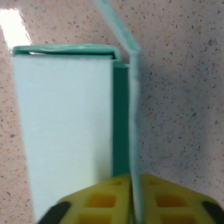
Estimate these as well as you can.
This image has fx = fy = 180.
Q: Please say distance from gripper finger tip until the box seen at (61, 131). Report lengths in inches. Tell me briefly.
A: Roughly 1.7 in.
